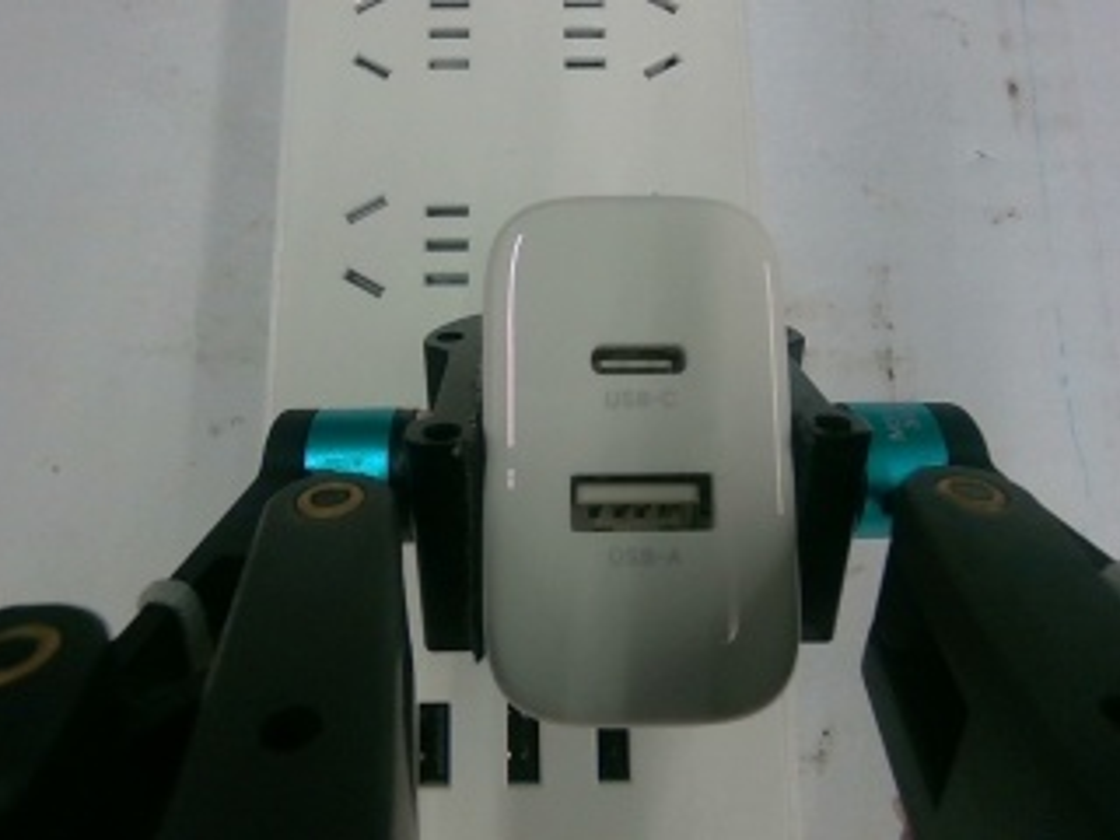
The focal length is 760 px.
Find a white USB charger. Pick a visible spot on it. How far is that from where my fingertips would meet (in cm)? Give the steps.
Where the fingertips would meet: at (605, 463), depth ≈ 11.2 cm
White USB charger: at (638, 463), depth ≈ 8.5 cm
Forward = object depth - fingertip depth = 8.5 - 11.2 = -2.7 cm
Right of the fingertips ≈ 0.2 cm
Down from the fingertips ≈ -0.2 cm
Total distance = sqrt(forward^2 + right^2 + down^2) = sqrt((-2.7)^2 + 0.2^2 + (-0.2)^2) = 2.7 cm
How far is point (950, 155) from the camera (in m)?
0.172
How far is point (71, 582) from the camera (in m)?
0.150
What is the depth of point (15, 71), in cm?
17.1
